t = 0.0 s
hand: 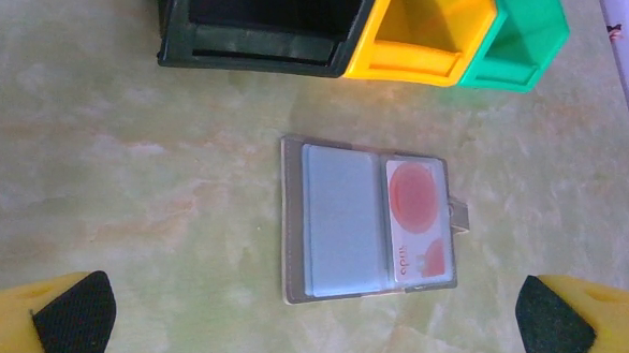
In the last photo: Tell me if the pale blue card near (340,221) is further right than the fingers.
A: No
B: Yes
B
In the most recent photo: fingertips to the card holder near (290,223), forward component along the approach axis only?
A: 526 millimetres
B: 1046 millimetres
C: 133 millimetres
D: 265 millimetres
C
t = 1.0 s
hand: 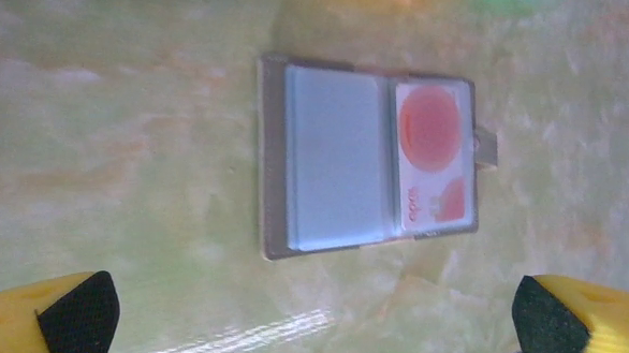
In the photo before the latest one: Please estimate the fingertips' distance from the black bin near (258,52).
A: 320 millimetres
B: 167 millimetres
B
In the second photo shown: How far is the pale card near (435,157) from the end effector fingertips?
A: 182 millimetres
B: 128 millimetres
A
